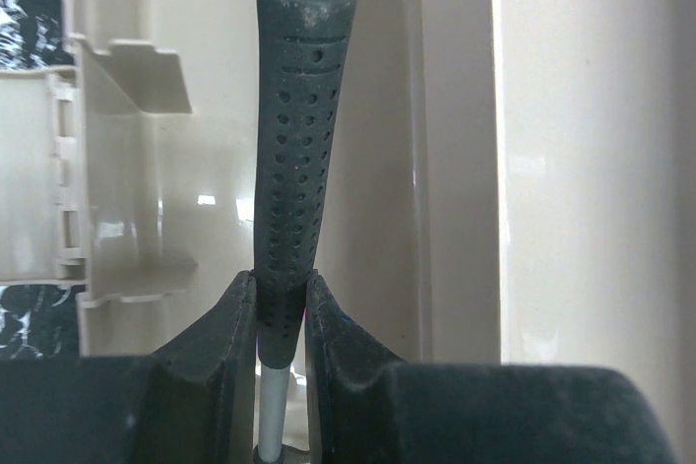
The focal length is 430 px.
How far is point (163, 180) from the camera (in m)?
0.275
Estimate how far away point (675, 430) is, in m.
0.198
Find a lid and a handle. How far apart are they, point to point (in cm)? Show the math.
Lid: pixel (9, 170), depth ≈ 16.9 cm
Handle: pixel (305, 18), depth ≈ 8.2 cm
Gap in the image plane ≈ 11.6 cm
Depth gap = 16.9 - 8.2 = 8.7 cm
Straight-line distance = √(gap in the image plane² + depth gap²) = √(11.6² + 8.7²) = 14.5 cm
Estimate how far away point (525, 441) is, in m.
0.030
